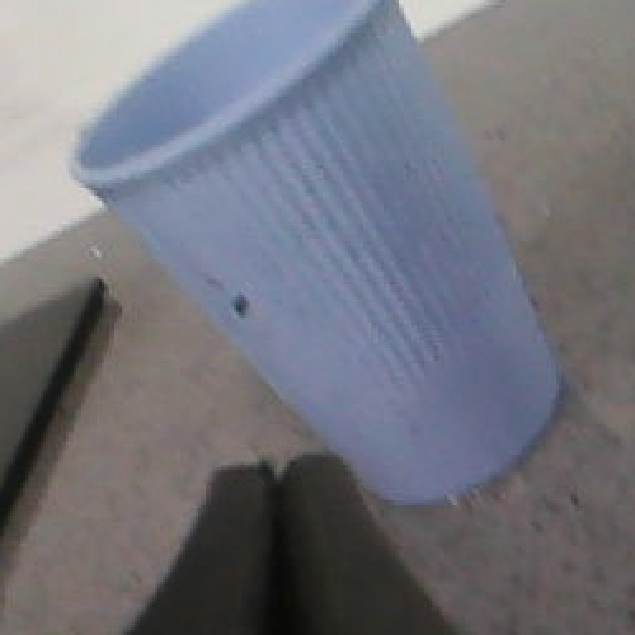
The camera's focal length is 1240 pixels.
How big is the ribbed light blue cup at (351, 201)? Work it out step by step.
Real size ≈ 12.8 cm
Opposite edges: (195, 34), (550, 412)
Apparent size = √((550 − 195)² + (412 − 34)²) = 519 px
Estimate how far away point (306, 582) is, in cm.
8.9
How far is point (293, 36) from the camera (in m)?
0.312
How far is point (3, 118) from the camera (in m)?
0.614
